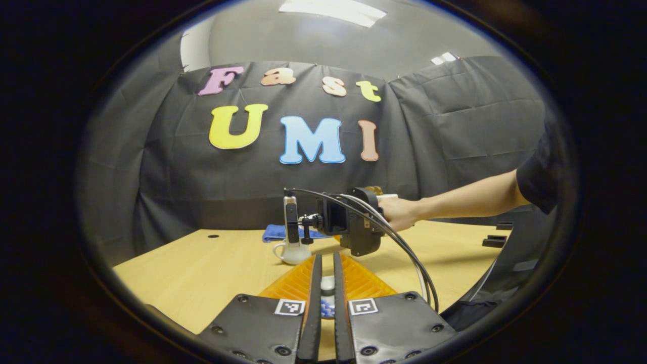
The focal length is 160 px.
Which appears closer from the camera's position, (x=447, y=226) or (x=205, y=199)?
(x=447, y=226)

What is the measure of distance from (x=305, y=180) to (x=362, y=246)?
0.667 m

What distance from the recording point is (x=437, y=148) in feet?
2.860

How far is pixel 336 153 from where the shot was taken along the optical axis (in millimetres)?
958

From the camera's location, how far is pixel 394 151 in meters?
1.077

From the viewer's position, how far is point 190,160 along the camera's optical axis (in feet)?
2.283

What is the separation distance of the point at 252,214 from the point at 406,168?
3.479ft

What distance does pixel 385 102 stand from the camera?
112.7 centimetres

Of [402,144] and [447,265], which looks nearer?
[447,265]

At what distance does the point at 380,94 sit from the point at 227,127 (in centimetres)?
123.3

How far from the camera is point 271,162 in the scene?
847 mm

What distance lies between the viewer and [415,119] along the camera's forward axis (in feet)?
3.294

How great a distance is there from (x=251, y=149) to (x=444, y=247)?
3.373 ft

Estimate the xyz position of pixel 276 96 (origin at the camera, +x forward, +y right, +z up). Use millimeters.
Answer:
(890, -323, 696)

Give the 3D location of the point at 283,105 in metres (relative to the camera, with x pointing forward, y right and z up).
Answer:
(0.897, -0.269, 0.604)

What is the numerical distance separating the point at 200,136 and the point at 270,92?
56.5 cm

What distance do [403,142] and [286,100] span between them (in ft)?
2.941

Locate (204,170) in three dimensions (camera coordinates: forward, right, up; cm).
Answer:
(72.8, -67.9, 11.2)

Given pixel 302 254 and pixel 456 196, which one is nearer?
pixel 456 196

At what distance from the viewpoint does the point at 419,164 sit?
999mm

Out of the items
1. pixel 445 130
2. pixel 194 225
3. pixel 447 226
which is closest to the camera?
pixel 447 226

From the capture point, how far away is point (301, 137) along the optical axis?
908mm

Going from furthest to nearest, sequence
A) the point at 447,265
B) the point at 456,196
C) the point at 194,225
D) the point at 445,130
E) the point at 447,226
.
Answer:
the point at 445,130 > the point at 194,225 > the point at 447,226 > the point at 447,265 > the point at 456,196
